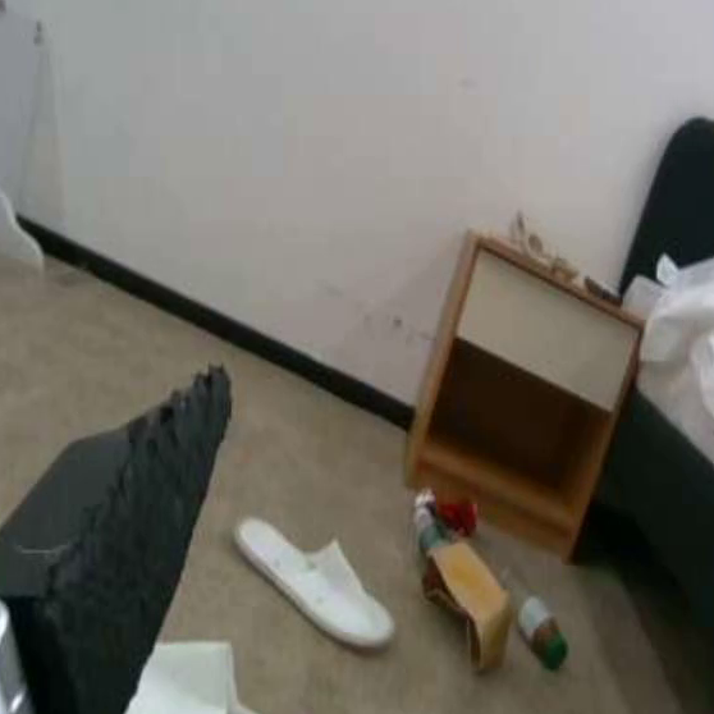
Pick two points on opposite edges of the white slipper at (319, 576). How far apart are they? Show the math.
Actual size ≈ 25.4 cm
Opposite edges: (259, 519), (387, 641)
Size in pixels = √((387 − 259)² + (641 − 519)²) = 177 px
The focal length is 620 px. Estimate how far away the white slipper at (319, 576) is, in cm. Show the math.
Distance = focal length × actual size / size in pixels = 620 × 25.4 / 177 = 89.0 cm
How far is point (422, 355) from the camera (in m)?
1.639
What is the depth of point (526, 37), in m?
1.511
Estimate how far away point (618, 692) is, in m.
1.047
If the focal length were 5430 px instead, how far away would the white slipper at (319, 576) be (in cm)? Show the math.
Distance = focal length × actual size / size in pixels = 5430 × 25.4 / 177 = 779.2 cm
